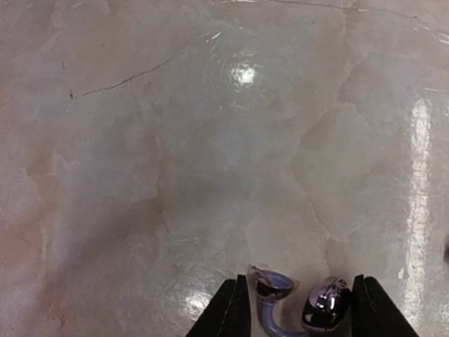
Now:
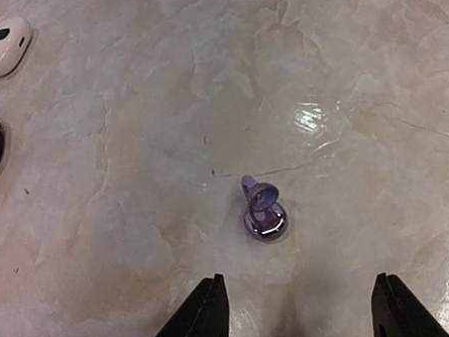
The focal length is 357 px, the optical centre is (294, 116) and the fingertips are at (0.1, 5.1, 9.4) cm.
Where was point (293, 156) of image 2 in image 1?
[150, 58]
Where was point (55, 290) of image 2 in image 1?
out of view
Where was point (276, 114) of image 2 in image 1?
[132, 21]
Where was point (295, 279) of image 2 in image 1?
[161, 192]
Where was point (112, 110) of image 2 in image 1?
out of view
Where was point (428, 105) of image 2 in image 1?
out of view
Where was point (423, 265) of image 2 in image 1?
[312, 151]
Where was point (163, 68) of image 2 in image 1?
[28, 10]
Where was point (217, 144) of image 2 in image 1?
[74, 66]
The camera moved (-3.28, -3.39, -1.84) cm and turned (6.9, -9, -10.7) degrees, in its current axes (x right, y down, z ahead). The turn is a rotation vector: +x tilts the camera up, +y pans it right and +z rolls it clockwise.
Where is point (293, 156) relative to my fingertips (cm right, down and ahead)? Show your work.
In image 1: (150, 58)
Lens distortion: large, but it mostly cancels out here
With the camera's turn undone = (150, 58) rotated by (-6.9, 9, 10.7) degrees = (222, 84)
Disparity in y = 84 − 156 = -72 px
Pixels from centre = 84 − 116 = -32 px
Depth = (focal length × move down − pixels from centre × move ahead) / disparity = (357 × (-3.39) − (-32) × (-1.84)) / (-72) = (-1210.23 − 58.88) / (-72) = -1269.11 / (-72) = 17.6 cm
Right of the camera = (x − centre x) × depth / focal length = (293 − 294) × 17.6 / 357 = 0.0 cm
Down from the camera = (y − centre y) × depth / focal length = (156 − 116) × 17.6 / 357 = 2.0 cm
Offset = (right, down, depth) − fingertips = (0.0, 2.0, 17.6) − (0.1, 5.1, 9.4) = (-0.1, -3.1, 8.2) cm
If I closed now, would that point be between the fingertips? no
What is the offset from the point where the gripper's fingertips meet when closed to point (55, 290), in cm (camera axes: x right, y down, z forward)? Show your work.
In image 1: out of view, so can't triangulate
Depth by eye ≈ 13.1 cm
Right of the camera ≈ -11.5 cm
Down from the camera ≈ 8.4 cm
Offset = (right, down, depth) − fingertips = (-11.5, 8.4, 13.1) − (0.1, 5.1, 9.4) = (-11.6, 3.3, 3.7) cm
If I closed now, would that point be between the fingertips? no
